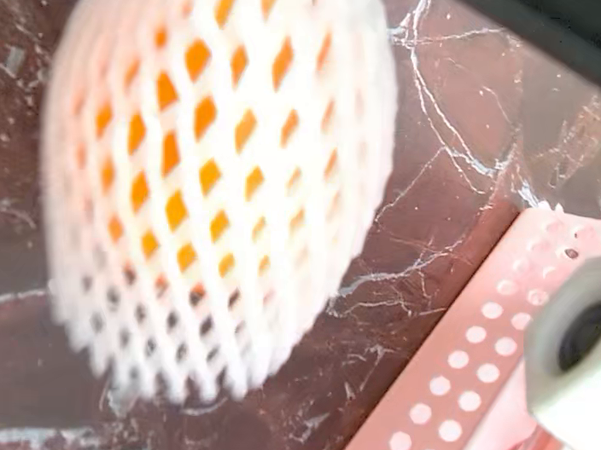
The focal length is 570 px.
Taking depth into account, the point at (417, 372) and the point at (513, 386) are 43 mm apart.
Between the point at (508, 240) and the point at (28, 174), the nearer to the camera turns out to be the point at (28, 174).
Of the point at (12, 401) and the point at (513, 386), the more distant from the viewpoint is the point at (513, 386).
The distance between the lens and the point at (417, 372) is 277 mm.
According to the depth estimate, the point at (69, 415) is 175 mm from the camera.
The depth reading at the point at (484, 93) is 280 mm.
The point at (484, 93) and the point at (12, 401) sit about 232 mm from each other.
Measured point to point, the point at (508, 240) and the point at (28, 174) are 245 mm apart.
